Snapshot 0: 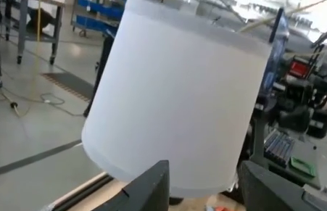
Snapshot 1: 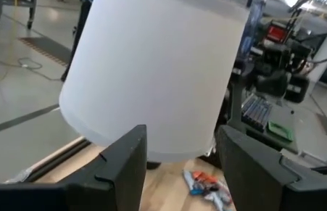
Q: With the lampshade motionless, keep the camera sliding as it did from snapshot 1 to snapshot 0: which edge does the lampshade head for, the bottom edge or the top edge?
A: the bottom edge
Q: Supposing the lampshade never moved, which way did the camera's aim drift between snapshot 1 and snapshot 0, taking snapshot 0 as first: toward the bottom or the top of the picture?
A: the bottom
